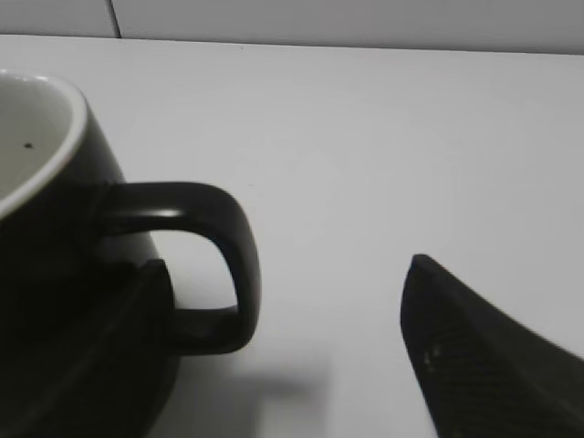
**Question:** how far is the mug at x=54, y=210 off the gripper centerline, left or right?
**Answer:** left by 4.2 cm

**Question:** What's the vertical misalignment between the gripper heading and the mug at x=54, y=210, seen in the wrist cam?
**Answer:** up by 3.9 cm

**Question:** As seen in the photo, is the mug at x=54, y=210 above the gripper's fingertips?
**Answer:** yes

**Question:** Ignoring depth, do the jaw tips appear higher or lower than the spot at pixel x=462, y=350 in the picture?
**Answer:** higher

